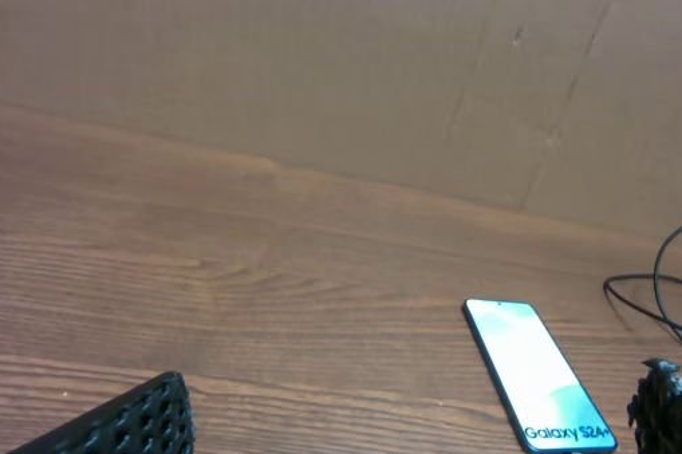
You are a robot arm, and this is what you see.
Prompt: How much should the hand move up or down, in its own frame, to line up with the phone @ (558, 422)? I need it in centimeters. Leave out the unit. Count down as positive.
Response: 18.3

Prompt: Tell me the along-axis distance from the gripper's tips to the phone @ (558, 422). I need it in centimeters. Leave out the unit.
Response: 15.4

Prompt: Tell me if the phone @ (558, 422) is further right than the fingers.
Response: Yes

